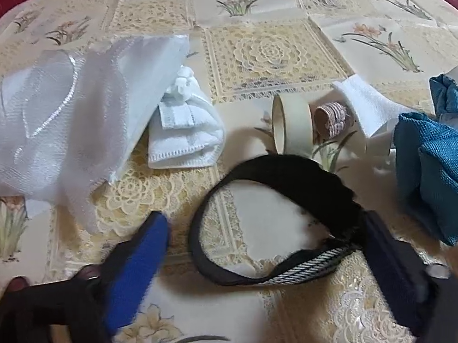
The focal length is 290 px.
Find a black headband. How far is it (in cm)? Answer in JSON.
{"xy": [287, 223], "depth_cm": 13.1}
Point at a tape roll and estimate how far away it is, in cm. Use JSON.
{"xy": [291, 124], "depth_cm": 12.6}
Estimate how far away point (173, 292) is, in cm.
10.5
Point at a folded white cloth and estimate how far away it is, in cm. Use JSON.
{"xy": [185, 131], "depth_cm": 13.7}
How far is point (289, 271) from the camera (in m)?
0.10
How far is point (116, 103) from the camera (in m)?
0.12
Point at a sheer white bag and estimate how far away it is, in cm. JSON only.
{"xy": [70, 126], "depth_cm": 12.7}
